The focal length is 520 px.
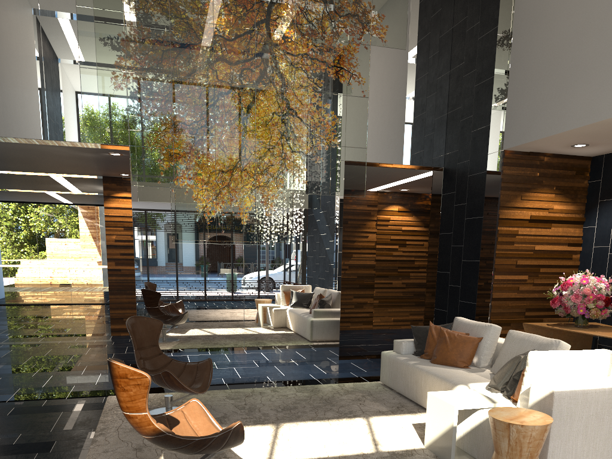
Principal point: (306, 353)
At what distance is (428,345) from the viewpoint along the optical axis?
5583 millimetres

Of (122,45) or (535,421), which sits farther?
(122,45)

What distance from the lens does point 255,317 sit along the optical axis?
7.15m

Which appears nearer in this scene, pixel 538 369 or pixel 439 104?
pixel 538 369

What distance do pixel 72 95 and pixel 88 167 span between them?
2021 mm

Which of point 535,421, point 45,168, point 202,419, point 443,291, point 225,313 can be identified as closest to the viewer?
point 535,421

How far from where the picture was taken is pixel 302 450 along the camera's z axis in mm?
4058

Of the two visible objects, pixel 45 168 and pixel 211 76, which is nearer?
pixel 211 76

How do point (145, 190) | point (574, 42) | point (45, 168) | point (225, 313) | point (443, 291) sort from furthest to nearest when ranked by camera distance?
point (45, 168), point (443, 291), point (225, 313), point (145, 190), point (574, 42)

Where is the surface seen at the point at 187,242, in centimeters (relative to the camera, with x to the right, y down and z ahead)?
(-155, -145, 672)

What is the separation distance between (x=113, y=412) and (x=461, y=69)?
6253 millimetres

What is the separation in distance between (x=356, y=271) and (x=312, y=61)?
5.02m

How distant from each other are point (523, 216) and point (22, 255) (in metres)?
13.2

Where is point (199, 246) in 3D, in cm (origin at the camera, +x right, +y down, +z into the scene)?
(-139, -140, 677)

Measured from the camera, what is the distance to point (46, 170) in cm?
835

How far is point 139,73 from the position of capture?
5.40m

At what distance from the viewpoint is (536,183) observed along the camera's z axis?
6375 millimetres

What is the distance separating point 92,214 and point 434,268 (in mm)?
10786

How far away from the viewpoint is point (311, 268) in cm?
723

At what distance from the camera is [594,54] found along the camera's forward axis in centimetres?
488

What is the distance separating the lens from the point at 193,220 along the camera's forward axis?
19.1ft

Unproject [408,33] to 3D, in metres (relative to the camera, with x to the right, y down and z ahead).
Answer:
(1.39, -4.35, 7.00)

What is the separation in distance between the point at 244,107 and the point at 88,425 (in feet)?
12.4
